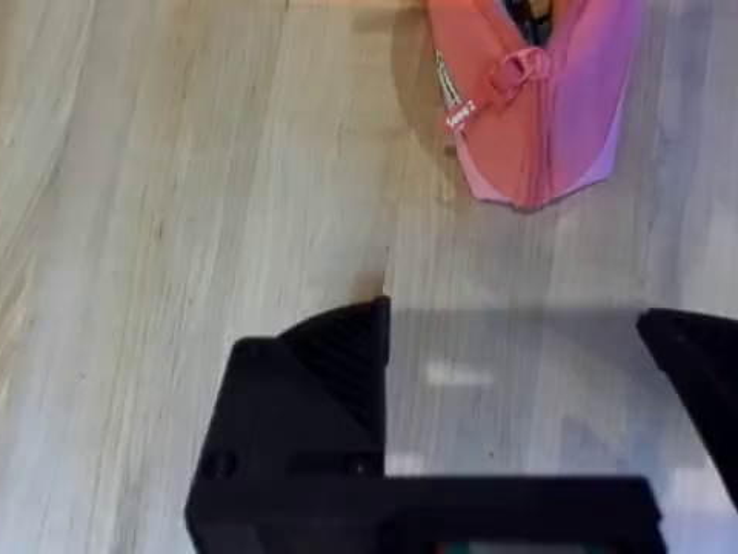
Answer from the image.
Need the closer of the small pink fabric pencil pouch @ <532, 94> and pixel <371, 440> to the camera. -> Pixel <371, 440> is closer to the camera.
